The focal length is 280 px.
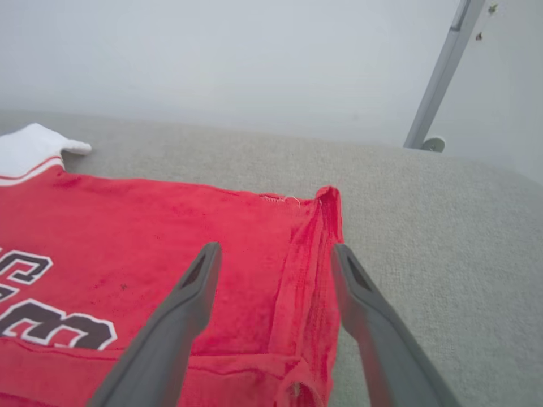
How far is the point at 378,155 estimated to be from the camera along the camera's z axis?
1.148 ft

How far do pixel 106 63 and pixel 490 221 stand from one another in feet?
2.024

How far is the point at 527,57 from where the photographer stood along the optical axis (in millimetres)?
407

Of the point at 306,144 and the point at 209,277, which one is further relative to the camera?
the point at 306,144

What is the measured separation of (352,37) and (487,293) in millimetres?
379

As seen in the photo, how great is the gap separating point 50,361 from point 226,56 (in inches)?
17.73

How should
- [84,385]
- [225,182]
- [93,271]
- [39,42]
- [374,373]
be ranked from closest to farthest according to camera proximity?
[374,373]
[84,385]
[93,271]
[225,182]
[39,42]

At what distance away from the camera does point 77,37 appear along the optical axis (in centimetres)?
45.4

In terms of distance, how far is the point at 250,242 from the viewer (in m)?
0.235

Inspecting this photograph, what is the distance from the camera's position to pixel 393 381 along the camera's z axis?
0.061m

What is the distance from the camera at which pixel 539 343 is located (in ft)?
0.635

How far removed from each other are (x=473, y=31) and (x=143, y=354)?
0.542 meters

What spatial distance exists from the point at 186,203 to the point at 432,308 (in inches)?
8.74

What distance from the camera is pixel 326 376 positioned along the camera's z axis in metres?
0.165

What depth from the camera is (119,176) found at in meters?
0.294

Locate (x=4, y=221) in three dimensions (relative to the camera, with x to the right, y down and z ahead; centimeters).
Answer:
(-24.2, 1.6, 24.3)

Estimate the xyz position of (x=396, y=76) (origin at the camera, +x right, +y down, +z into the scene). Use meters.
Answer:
(0.202, -0.206, 0.444)

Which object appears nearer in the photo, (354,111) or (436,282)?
(436,282)

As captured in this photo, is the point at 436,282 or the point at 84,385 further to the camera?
the point at 436,282

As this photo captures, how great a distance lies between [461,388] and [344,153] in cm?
25.6

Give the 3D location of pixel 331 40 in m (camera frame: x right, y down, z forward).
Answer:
(0.092, -0.247, 0.418)

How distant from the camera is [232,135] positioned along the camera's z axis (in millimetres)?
371

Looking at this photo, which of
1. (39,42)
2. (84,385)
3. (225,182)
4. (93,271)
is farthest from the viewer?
(39,42)
